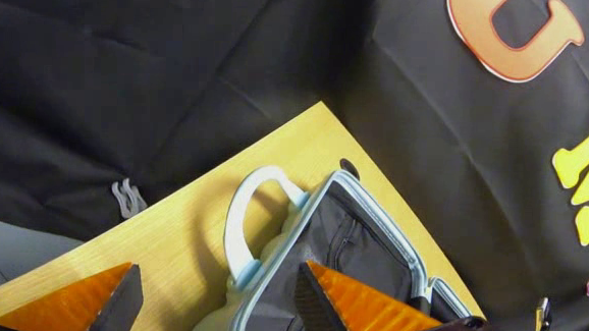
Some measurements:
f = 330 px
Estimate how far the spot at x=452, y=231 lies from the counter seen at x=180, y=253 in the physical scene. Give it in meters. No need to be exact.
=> 0.66
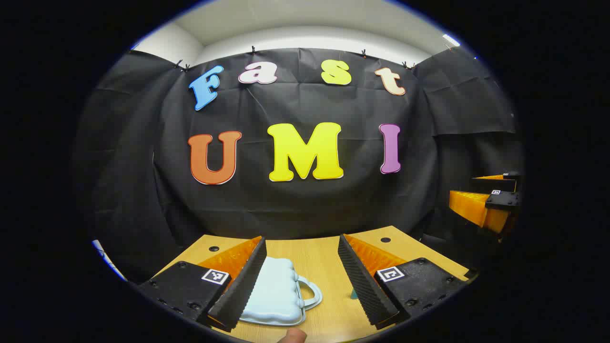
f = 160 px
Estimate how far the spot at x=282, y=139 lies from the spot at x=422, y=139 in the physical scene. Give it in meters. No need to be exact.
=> 0.83
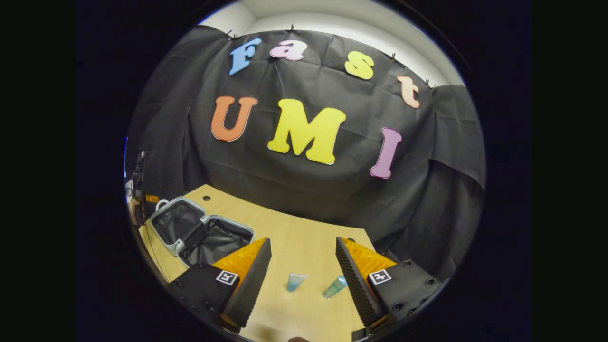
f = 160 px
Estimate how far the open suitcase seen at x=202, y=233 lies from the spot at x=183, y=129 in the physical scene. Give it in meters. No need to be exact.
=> 0.99
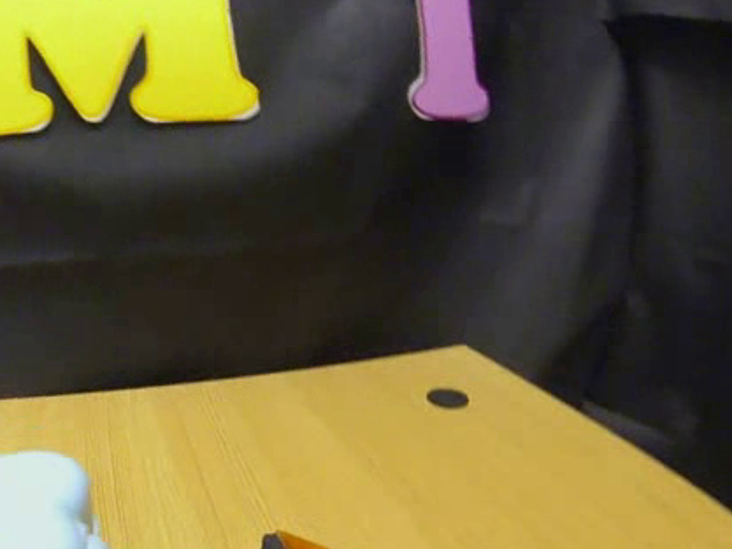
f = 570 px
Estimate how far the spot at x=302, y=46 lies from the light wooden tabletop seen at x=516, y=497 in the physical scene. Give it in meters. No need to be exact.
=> 0.58
